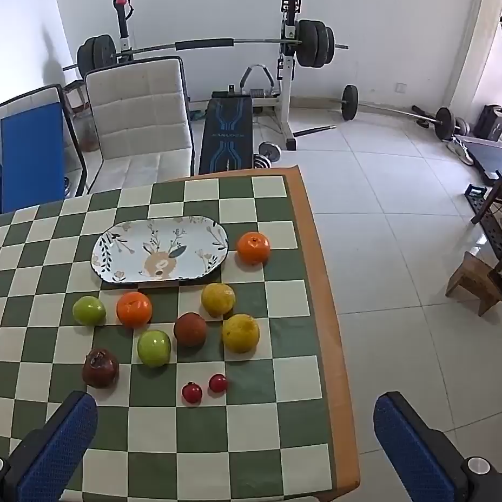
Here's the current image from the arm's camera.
the orange near (133, 308) width estimate:
6.2 centimeters.
the green apple near (154, 344) range from camera:
51.0 centimeters.
the orange near (133, 308) or the plate nearer camera:
The orange.
